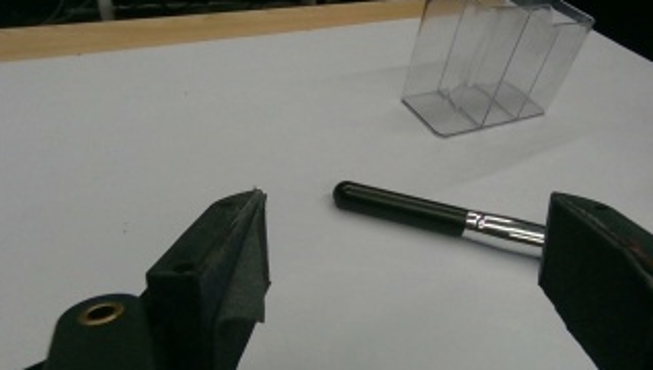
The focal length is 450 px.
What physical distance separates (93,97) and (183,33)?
15.7 cm

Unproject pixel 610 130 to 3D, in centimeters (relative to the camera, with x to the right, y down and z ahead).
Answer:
(25.8, -5.0, 38.6)

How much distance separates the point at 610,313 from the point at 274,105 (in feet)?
0.966

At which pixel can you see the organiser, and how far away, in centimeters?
(493, 52), 29.9 centimeters

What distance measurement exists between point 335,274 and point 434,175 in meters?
0.113

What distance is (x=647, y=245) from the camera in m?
0.071

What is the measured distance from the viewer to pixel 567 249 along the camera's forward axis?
8.6 cm

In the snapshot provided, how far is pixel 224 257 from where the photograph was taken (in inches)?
3.06

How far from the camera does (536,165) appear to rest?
33.0cm

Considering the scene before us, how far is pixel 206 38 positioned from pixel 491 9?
0.284 metres

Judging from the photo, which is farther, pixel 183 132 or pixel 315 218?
pixel 183 132

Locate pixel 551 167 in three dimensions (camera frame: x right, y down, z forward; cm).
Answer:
(17.3, -1.3, 33.0)

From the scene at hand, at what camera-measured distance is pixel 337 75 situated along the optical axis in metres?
0.390

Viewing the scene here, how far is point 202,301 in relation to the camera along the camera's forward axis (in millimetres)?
69

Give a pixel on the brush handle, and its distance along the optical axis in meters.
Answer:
[409,208], 0.259 meters

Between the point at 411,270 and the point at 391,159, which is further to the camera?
the point at 391,159

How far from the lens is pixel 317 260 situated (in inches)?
9.41

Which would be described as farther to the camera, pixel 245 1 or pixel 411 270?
pixel 245 1

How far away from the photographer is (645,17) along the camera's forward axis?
2.072 feet
